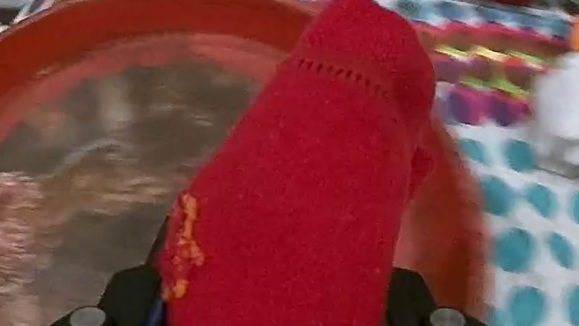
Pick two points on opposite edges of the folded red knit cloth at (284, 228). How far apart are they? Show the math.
Physical size ≈ 4.3 cm
Endpoints: (176, 201), (394, 256)
Size in the image = √((394 - 176)² + (256 - 201)²) = 225 px
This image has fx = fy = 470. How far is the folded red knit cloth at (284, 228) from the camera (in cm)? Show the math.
Distance = focal length · physical size / size in the image = 470 · 4.3 / 225 = 9.0 cm
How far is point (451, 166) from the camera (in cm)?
21.7
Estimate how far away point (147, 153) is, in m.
0.263
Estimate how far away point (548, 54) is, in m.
0.313
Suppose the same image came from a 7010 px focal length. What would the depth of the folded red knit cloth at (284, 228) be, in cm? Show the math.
Distance = focal length · physical size / size in the image = 7010 · 4.3 / 225 = 134.0 cm
